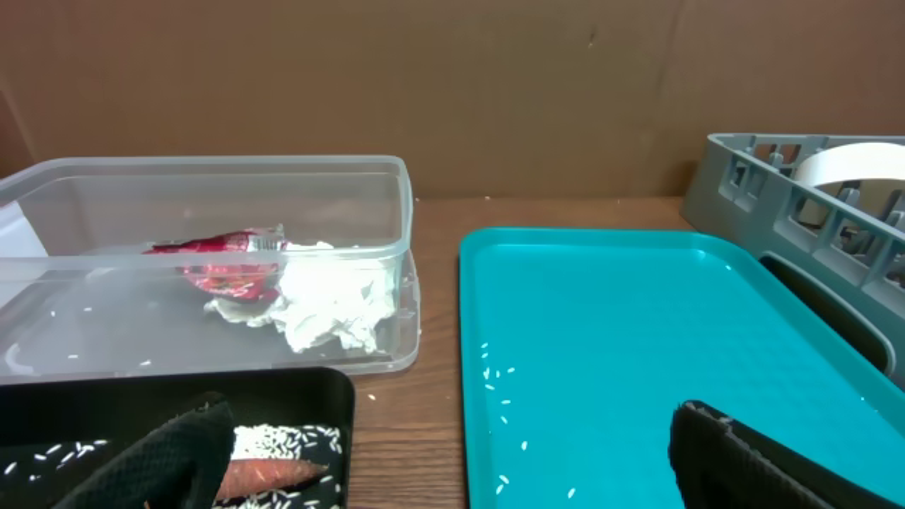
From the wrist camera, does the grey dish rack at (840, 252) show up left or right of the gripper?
Right.
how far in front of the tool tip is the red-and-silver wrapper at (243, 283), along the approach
About 19.5 cm.
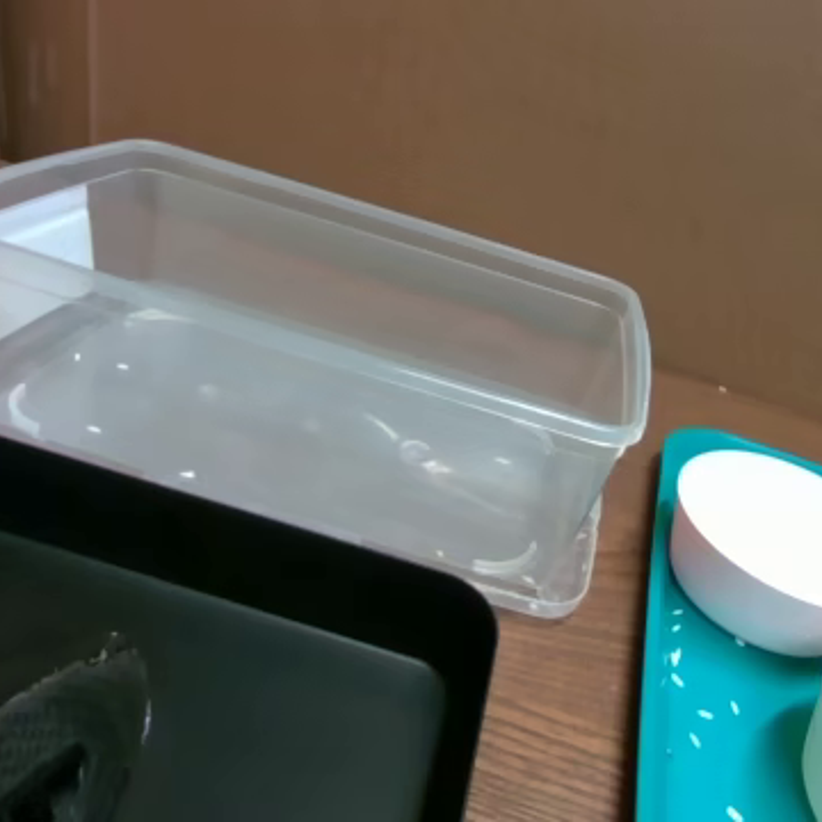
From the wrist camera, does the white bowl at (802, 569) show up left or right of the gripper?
Right.
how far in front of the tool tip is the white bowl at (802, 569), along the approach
About 24.0 cm.
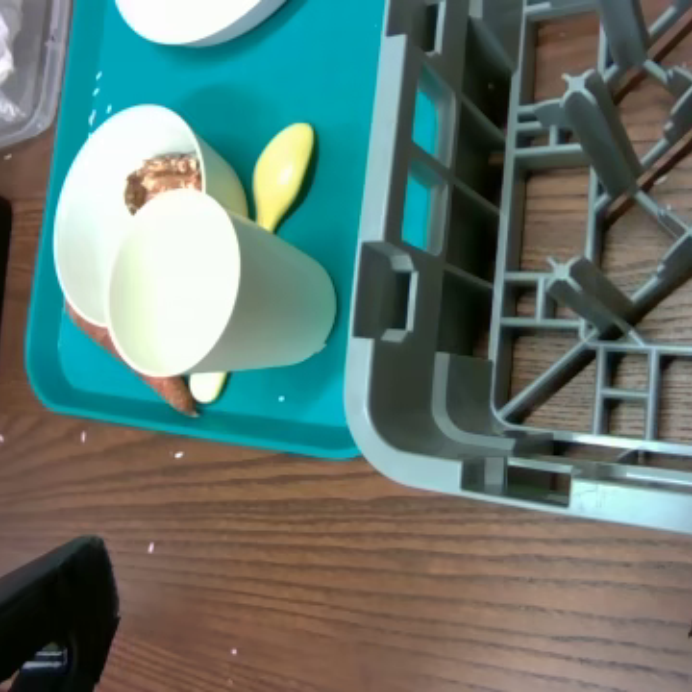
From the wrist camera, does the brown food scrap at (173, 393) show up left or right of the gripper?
Left.
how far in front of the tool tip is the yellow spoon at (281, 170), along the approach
About 26.2 cm.
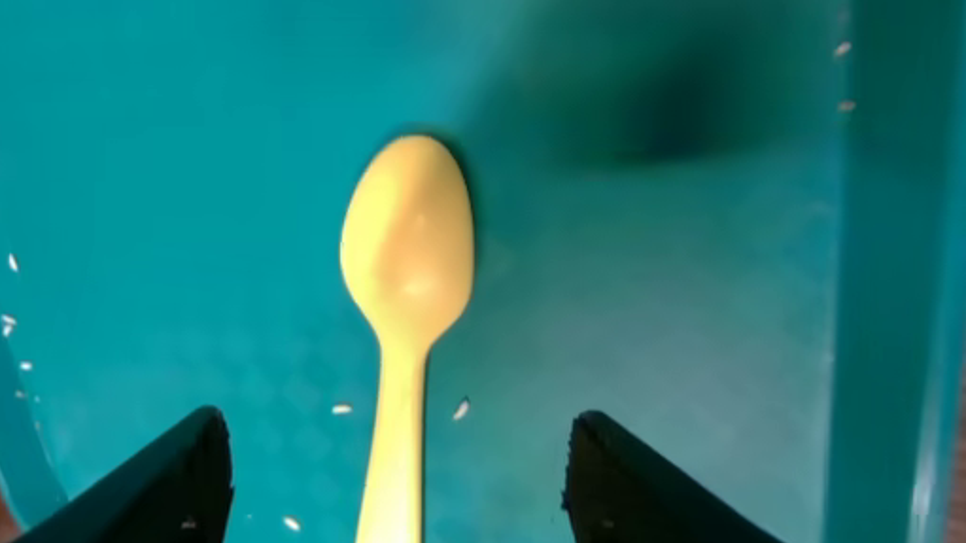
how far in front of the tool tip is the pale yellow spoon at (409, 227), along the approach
About 5.8 cm.
